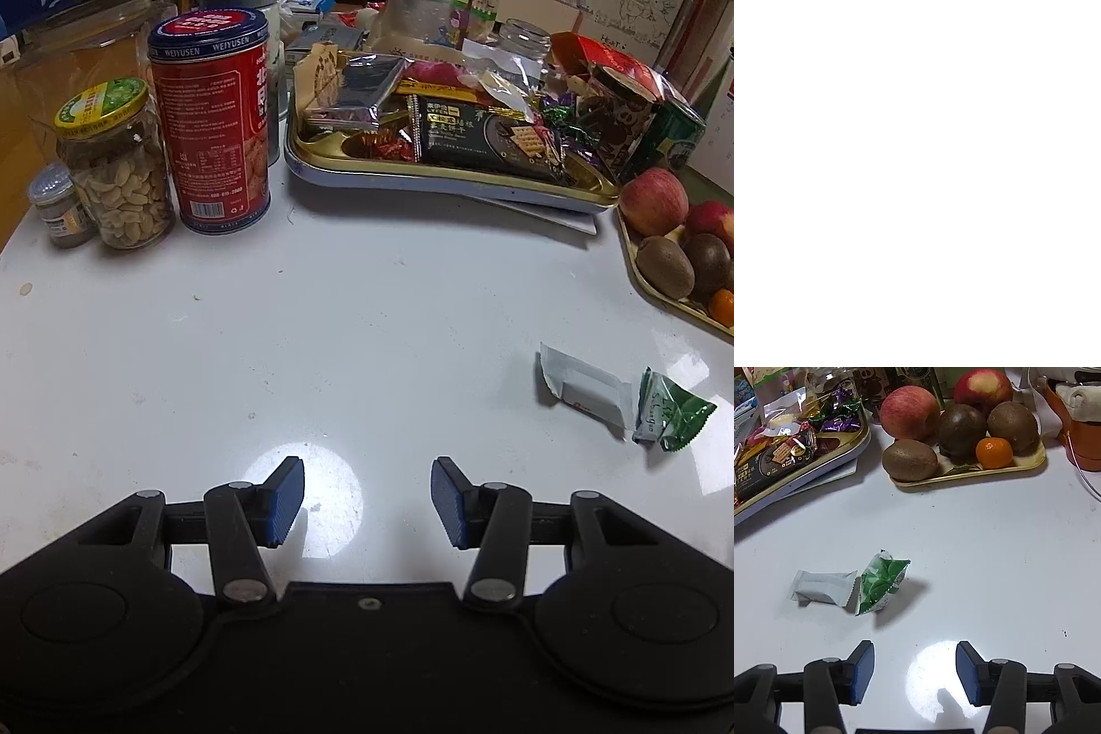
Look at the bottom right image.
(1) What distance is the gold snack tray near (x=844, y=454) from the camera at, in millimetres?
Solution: 366
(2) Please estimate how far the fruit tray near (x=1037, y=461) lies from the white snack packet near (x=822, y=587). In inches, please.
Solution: 10.6
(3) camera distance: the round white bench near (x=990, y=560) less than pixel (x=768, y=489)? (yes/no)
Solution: Yes
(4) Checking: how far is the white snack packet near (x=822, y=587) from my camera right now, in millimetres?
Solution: 290
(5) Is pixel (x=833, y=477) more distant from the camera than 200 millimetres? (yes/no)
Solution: Yes
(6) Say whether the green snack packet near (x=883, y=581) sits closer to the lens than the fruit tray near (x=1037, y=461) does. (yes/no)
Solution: Yes
